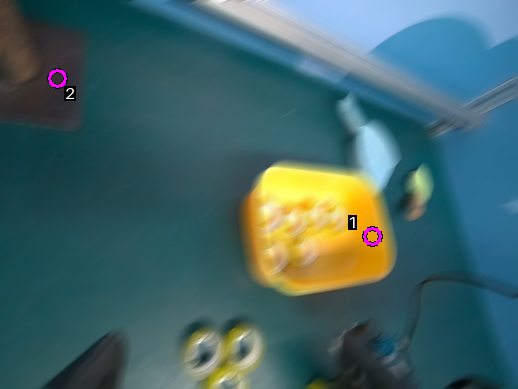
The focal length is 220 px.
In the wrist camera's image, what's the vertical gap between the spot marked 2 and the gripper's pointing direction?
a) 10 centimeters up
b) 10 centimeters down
a) 10 centimeters up
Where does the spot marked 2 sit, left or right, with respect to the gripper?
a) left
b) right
a) left
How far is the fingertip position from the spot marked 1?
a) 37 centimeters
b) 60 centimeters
a) 37 centimeters
